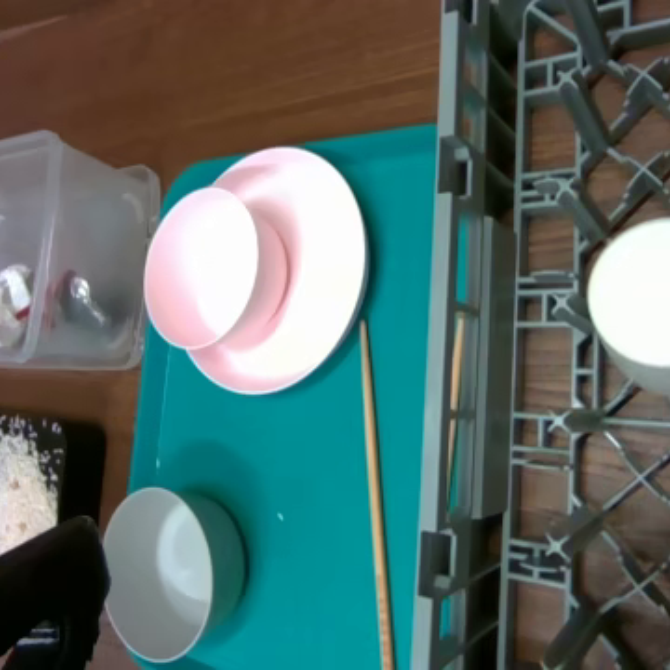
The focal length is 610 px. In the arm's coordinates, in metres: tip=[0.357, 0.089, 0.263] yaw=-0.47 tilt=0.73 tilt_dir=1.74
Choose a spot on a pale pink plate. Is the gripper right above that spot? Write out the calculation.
Pale pink plate: pixel (293, 192)
Spot straight below the gripper: (622, 457)
Offset right in the image ≈ -0.227 m
Offset up in the image ≈ 0.187 m
Image right, in the arm's axes = (cos(yaw), sin(yaw)) = (cos(-0.47), sin(-0.47)) = (0.892, -0.453)
Image up, in the arm's axes = (-sin(yaw), cos(yaw)) = (0.453, 0.892)
Move = offset right × image right + offset up × image up = -0.227 × (0.892, -0.453) + 0.187 × (0.453, 0.892) = (-0.118, 0.270) m
Target = tip + move = (0.357, 0.089) + (-0.118, 0.270) = (0.239, 0.359) m
Length of the move = √((-0.118)² + 0.270²) = 0.295 m
Lined up (within 0.02 m)? 0.295 ≥ 0.02, so no
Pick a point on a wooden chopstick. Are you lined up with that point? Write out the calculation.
Wooden chopstick: pixel (367, 375)
Spot straight below the gripper: (622, 457)
Offset right in the image ≈ -0.163 m
Offset up in the image ≈ 0.049 m
Image right, in the arm's axes = (cos(yaw), sin(yaw)) = (cos(-0.47), sin(-0.47)) = (0.892, -0.453)
Image up, in the arm's axes = (-sin(yaw), cos(yaw)) = (0.453, 0.892)
Move = offset right × image right + offset up × image up = -0.163 × (0.892, -0.453) + 0.049 × (0.453, 0.892) = (-0.123, 0.118) m
Target = tip + move = (0.357, 0.089) + (-0.123, 0.118) = (0.234, 0.207) m
Length of the move = √((-0.123)² + 0.118²) = 0.170 m
Lined up (within 0.02 m)? 0.170 ≥ 0.02, so no
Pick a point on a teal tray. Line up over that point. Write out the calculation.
Teal tray: pixel (265, 449)
Spot straight below the gripper: (622, 457)
Offset right in the image ≈ -0.254 m
Offset up in the image ≈ -0.005 m
Image right, in the arm's axes = (cos(yaw), sin(yaw)) = (cos(-0.47), sin(-0.47)) = (0.892, -0.453)
Image up, in the arm's axes = (-sin(yaw), cos(yaw)) = (0.453, 0.892)
Move = offset right × image right + offset up × image up = -0.254 × (0.892, -0.453) + (-0.005) × (0.453, 0.892) = (-0.229, 0.111) m
Target = tip + move = (0.357, 0.089) + (-0.229, 0.111) = (0.128, 0.200) m
Length of the move = √((-0.229)² + 0.111²) = 0.254 m
Lined up before moving (within 0.02 m)? 0.254 ≥ 0.02, so no
